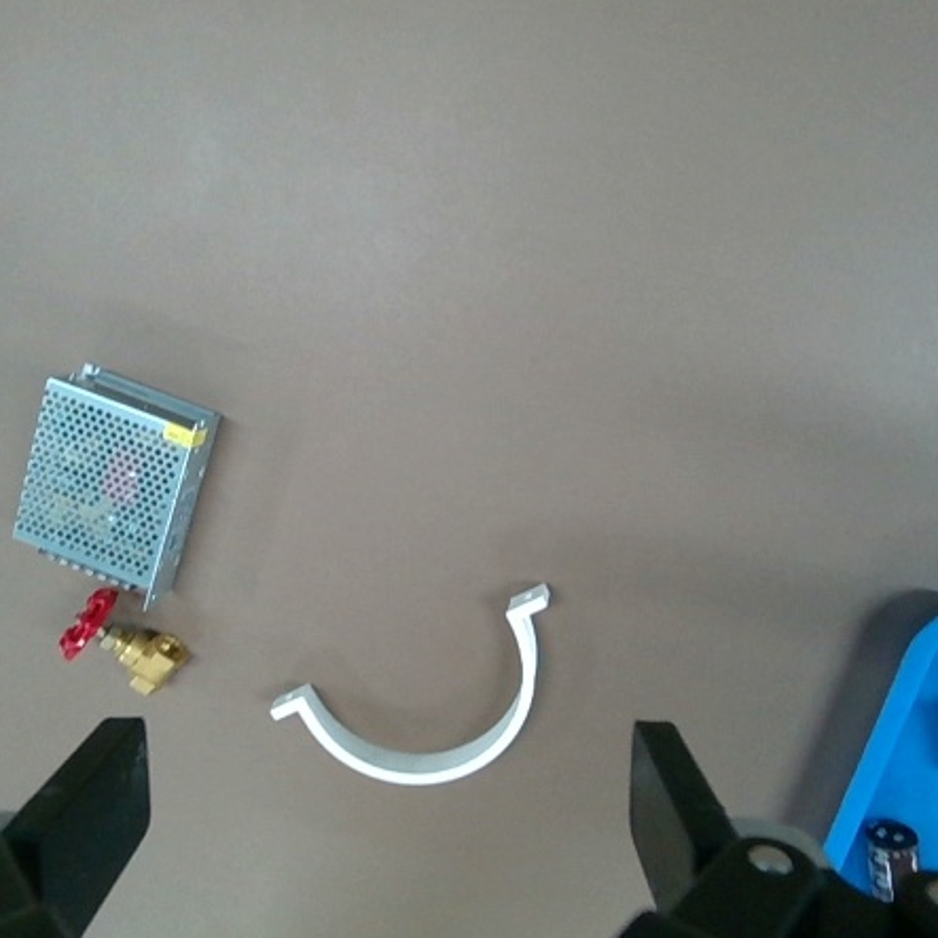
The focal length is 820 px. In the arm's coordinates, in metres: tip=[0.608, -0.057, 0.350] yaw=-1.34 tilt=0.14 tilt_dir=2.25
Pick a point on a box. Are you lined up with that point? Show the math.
Box: pixel (113, 477)
Spot straight below the gripper: (496, 470)
Offset right in the image ≈ -0.237 m
Offset up in the image ≈ 0.001 m
Image right, in the arm's axes = (cos(yaw), sin(yaw)) = (cos(-1.34), sin(-1.34)) = (0.229, -0.973)
Image up, in the arm's axes = (-sin(yaw), cos(yaw)) = (0.973, 0.229)
Move = offset right × image right + offset up × image up = -0.237 × (0.229, -0.973) + 0.001 × (0.973, 0.229) = (-0.053, 0.231) m
Goal = tip + move = (0.608, -0.057) + (-0.053, 0.231) = (0.555, 0.174) m
Distance to move = √((-0.053)² + 0.231²) = 0.237 m
Lined up (within 0.02 m)? 0.237 ≥ 0.02, so no
